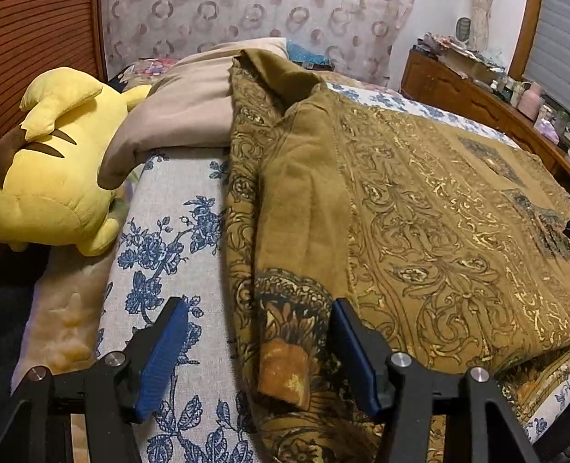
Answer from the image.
[INFO] farther from lens, the yellow plush toy near (48, 165) or the spot at pixel (362, 164): The yellow plush toy near (48, 165)
[INFO] the beige pillow near (182, 114) camera range: 19.8 cm
[INFO] the spot at pixel (214, 216) camera distance: 16.5 cm
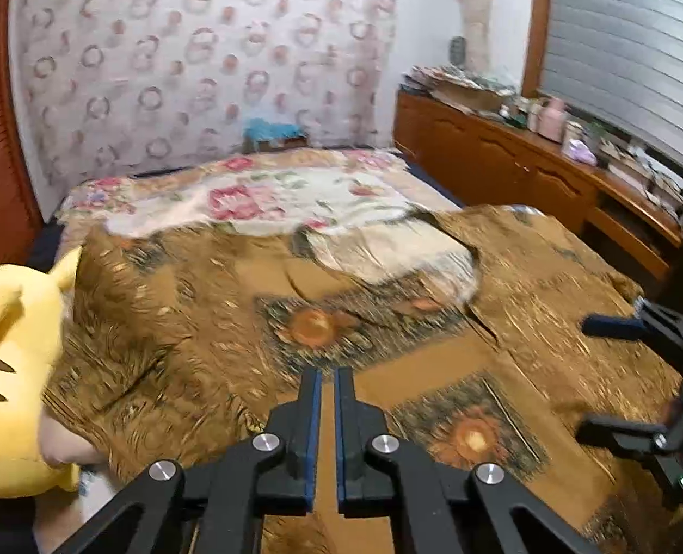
[INFO] farther from lens, the spot at pixel (77, 339) or the spot at pixel (606, 209): The spot at pixel (606, 209)
[INFO] the spot at pixel (297, 60) camera range: 165.4 cm
[INFO] the spot at pixel (139, 81) camera distance: 134.9 cm
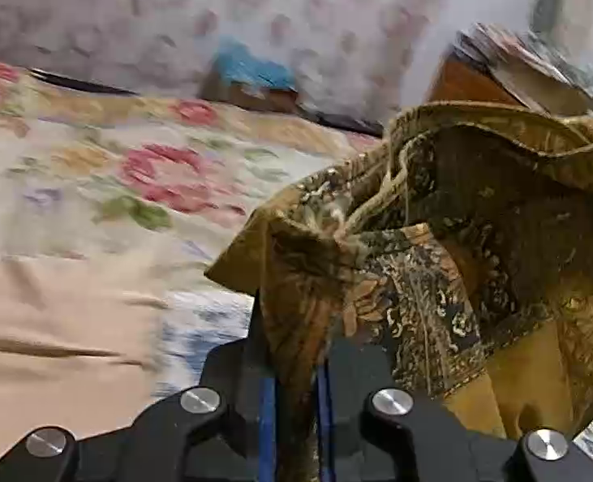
[INFO] farther from lens, the wooden cabinet near (483, 85) or the spot at pixel (302, 148): The wooden cabinet near (483, 85)
[INFO] the floral quilt near (148, 174) camera range: 99.8 cm
[INFO] the spot at pixel (229, 187) camera distance: 105.9 cm
